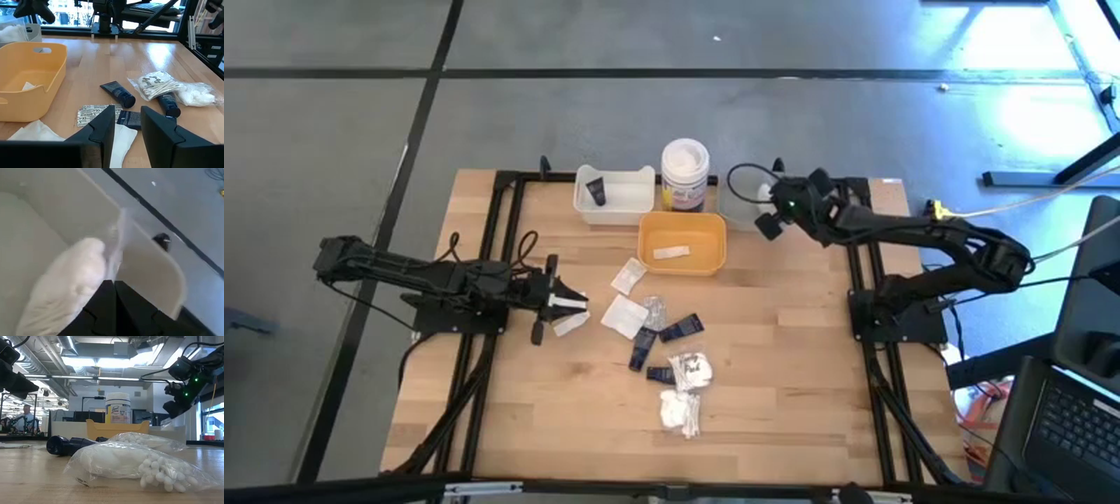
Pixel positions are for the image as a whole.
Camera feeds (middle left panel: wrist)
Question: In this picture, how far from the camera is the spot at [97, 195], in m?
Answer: Roughly 0.184 metres from the viewpoint.

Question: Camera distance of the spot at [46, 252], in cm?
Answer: Around 22.2 centimetres.

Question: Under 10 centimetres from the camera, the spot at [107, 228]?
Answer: nope

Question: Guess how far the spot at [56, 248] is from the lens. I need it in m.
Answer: It's 0.228 metres away.

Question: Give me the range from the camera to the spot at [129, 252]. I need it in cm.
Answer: It's about 19.6 centimetres away.

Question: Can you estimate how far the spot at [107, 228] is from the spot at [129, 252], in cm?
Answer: Approximately 2.7 centimetres.

